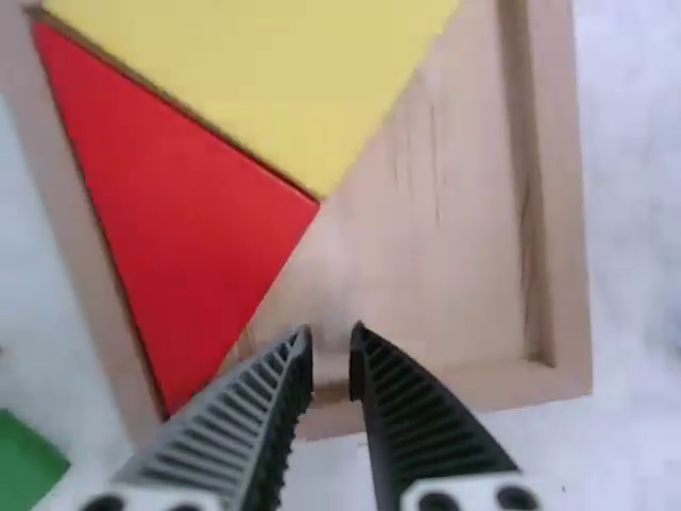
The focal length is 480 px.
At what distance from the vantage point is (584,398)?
13.3cm

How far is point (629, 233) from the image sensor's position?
0.121 metres

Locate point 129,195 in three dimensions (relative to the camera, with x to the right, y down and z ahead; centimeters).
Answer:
(-4.8, -1.4, 11.0)

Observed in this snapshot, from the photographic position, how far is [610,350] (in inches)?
5.11

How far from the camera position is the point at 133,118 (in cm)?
10.6

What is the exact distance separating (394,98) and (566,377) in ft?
0.273

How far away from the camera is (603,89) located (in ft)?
0.369

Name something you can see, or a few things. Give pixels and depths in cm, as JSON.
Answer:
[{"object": "wooden tray", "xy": [548, 213], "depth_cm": 11.5}, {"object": "red triangle", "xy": [193, 245], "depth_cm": 11.3}]

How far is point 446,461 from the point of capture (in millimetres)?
83

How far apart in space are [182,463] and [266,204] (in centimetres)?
5.6

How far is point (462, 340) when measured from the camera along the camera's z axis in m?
0.127

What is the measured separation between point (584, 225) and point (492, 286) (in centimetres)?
2.7

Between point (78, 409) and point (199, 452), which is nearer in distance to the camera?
point (199, 452)

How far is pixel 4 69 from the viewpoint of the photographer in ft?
0.341

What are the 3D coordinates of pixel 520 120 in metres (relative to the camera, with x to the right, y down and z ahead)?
(0.042, -0.032, 0.113)

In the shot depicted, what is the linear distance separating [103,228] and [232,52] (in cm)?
5.0

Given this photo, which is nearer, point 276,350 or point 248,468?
point 248,468

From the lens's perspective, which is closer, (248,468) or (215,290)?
(248,468)
